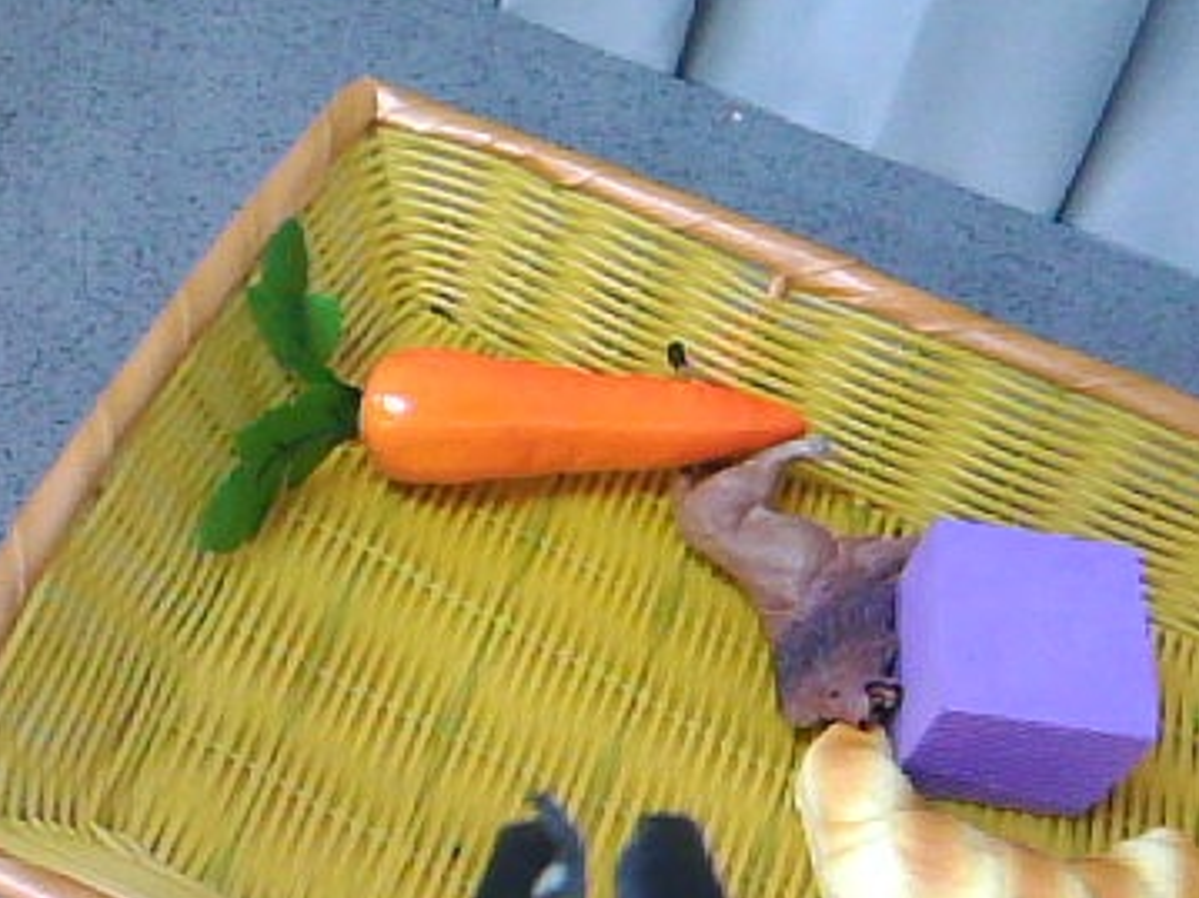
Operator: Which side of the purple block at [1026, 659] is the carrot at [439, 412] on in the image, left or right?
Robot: left
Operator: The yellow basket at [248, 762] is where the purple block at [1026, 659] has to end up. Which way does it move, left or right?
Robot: left
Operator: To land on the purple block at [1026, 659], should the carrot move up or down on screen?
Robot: down
